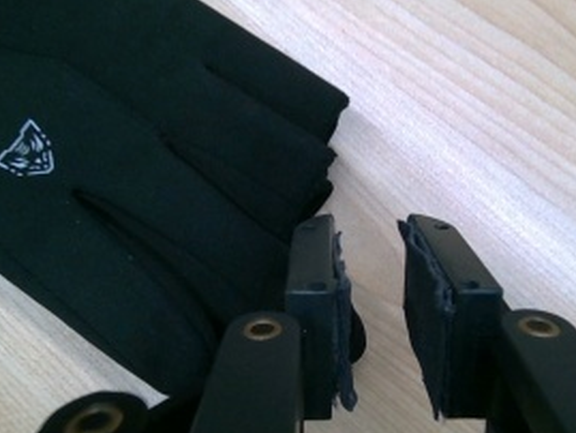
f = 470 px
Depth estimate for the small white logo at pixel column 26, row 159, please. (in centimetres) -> 12.7
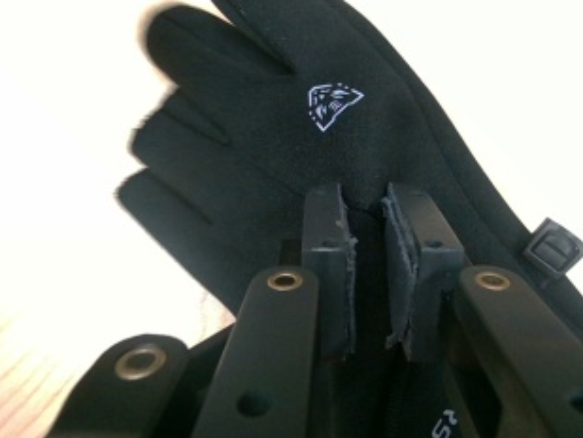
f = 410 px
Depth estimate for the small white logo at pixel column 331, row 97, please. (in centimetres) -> 12.2
